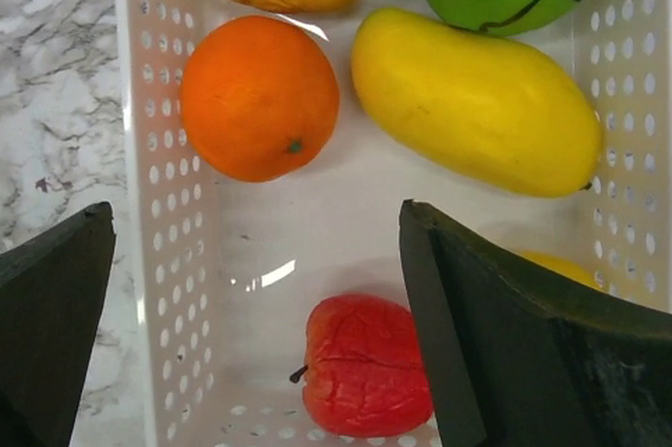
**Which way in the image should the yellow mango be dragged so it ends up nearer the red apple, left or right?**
left

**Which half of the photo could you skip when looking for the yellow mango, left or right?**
left

